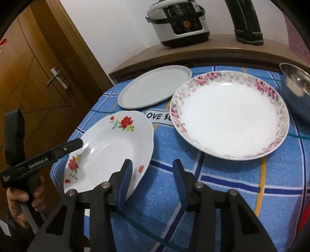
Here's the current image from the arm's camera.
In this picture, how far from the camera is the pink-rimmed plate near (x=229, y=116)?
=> Around 5.4 inches.
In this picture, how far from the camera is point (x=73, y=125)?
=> Around 22.2 inches.
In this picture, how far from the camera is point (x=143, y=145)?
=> Around 5.8 inches.
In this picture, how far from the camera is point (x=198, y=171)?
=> Around 4.6 inches.
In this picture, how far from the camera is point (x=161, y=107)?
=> Around 8.4 inches.
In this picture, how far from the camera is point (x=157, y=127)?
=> Around 7.2 inches.
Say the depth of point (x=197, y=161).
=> Around 4.9 inches.
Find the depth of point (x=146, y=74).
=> Around 13.9 inches.
